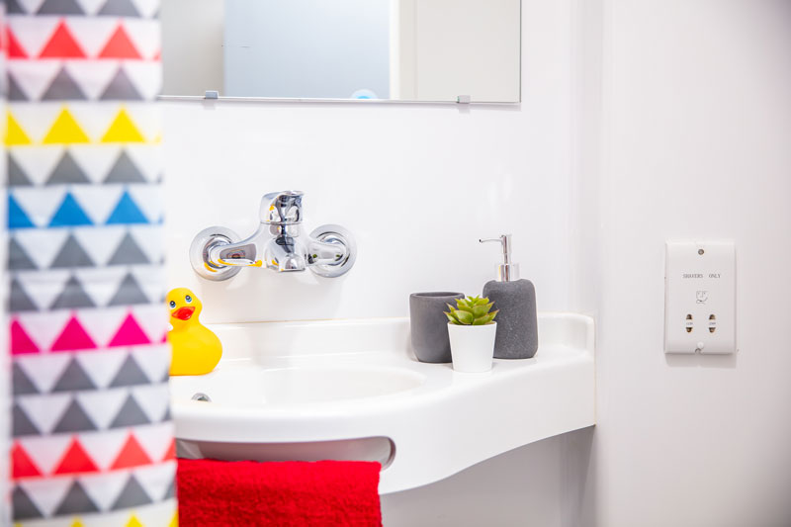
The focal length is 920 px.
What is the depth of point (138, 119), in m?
0.720
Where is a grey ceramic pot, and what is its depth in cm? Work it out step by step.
Position in the image: (431, 324)
Edge pixels: (430, 361), (431, 292)
Size in pixels = √((431 − 430)² + (361 − 292)²) = 69 px
Real size ≈ 9.6 cm
Depth = focal length × real size / size in pixels = 920 × 9.6 / 69 = 128.0 cm
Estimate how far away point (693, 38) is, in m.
1.274
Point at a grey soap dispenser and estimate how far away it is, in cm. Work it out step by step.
Position in the image: (512, 307)
Edge pixels: (502, 234), (520, 358)
Size in pixels = √((520 − 502)² + (358 − 234)²) = 125 px
Real size ≈ 17.4 cm
Depth = focal length × real size / size in pixels = 920 × 17.4 / 125 = 128.1 cm
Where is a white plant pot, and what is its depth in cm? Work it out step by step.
Position in the image: (472, 346)
Edge pixels: (469, 372), (476, 325)
Size in pixels = √((476 − 469)² + (372 − 325)²) = 48 px
Real size ≈ 6.1 cm
Depth = focal length × real size / size in pixels = 920 × 6.1 / 48 = 116.9 cm
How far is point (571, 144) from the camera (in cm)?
141.8
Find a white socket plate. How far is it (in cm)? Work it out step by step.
Position in the image: (700, 297)
Edge pixels: (699, 352), (700, 241)
Size in pixels = √((700 − 699)² + (352 − 241)²) = 111 px
Real size ≈ 15.3 cm
Depth = focal length × real size / size in pixels = 920 × 15.3 / 111 = 126.8 cm
